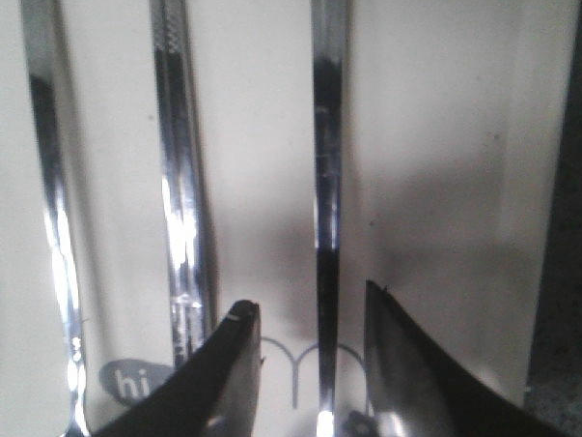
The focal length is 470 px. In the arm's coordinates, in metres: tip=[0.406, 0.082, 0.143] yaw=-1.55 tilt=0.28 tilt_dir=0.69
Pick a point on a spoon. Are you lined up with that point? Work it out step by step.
Spoon: pixel (43, 96)
Where the gripper would land: (330, 302)
Gap right in the picture ≈ -0.084 m
Gap up in the picture ≈ 0.062 m
Picture right, in the arm's axes = (cos(yaw), sin(yaw)) = (cos(-1.55), sin(-1.55)) = (0.021, -1.000)
Picture up, in the arm's axes = (-sin(yaw), cos(yaw)) = (1.000, 0.021)
Move = gap right * picture right + gap up * picture up = -0.084 * (0.021, -1.000) + 0.062 * (1.000, 0.021) = (0.060, 0.085) m
New position = tip + move = (0.406, 0.082) + (0.060, 0.085) = (0.466, 0.167) m
Length of the move = sqrt(0.060^2 + 0.085^2) = 0.104 m
Lined up (within 0.02 m)? 0.104 >= 0.02, so no
